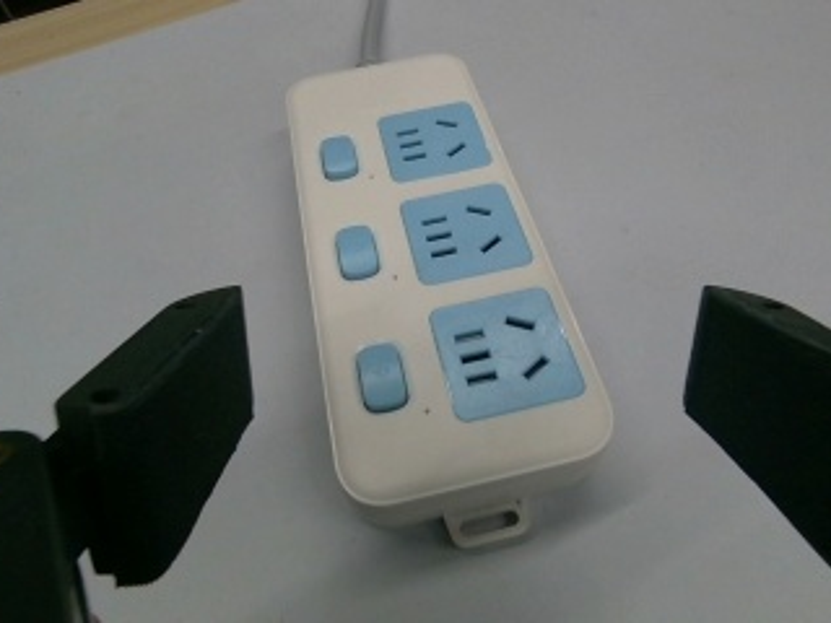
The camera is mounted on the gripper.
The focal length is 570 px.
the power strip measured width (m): 0.068
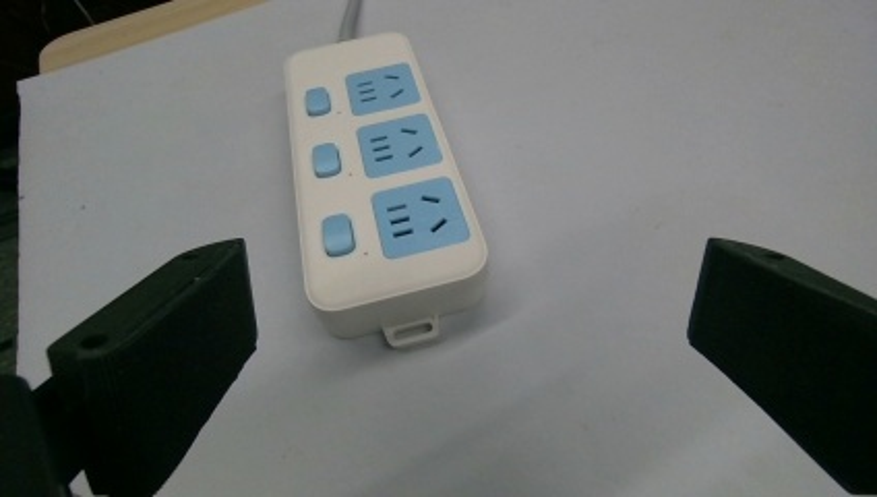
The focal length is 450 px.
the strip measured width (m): 0.069
